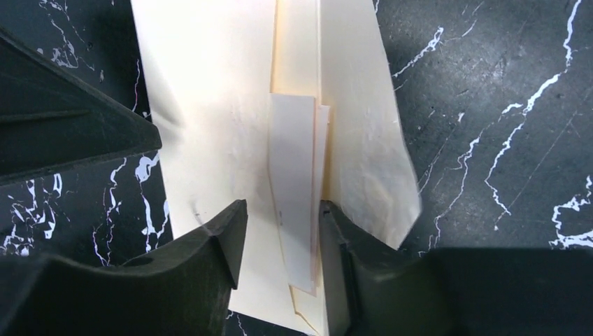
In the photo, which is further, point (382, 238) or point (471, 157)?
point (382, 238)

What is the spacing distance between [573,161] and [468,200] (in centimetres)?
4.4

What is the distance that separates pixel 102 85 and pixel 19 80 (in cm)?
7.7

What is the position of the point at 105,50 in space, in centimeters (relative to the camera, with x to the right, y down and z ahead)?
(-11.7, -7.4, 18.3)

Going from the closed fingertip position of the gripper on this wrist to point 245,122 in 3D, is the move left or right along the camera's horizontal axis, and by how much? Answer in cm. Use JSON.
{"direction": "left", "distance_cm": 2.1}

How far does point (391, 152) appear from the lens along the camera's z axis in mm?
151

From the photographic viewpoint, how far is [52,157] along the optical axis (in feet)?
0.413

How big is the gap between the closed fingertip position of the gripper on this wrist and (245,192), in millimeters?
41

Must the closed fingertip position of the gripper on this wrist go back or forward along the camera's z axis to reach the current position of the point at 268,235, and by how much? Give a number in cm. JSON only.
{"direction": "forward", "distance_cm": 3.8}

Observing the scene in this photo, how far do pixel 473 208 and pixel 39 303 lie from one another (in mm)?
165

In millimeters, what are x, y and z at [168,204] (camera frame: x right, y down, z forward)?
(-87, 22, 205)

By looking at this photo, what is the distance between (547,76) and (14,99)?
0.704 ft

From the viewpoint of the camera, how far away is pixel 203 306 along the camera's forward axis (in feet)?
0.242

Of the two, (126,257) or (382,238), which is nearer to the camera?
(382,238)

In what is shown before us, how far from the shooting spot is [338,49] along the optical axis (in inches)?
5.65

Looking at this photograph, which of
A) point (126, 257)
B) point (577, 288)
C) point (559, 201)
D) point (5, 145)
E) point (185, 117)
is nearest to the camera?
point (577, 288)

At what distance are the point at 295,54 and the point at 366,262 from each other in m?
0.113

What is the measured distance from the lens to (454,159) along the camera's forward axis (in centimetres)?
14.5

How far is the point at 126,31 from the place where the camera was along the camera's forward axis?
0.175 meters

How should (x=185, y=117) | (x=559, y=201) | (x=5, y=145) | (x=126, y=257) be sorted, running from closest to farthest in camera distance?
1. (x=5, y=145)
2. (x=559, y=201)
3. (x=185, y=117)
4. (x=126, y=257)

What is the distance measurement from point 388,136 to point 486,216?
63 mm

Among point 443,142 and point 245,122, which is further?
point 245,122

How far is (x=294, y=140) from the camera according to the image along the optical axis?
6.42 inches

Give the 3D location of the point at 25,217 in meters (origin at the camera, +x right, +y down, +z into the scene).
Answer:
(-0.235, 0.040, 0.259)

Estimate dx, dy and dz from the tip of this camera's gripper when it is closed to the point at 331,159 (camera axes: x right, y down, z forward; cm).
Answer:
(2.6, -2.4, 1.1)

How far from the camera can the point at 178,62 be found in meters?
0.169

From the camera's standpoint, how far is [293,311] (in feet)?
0.659
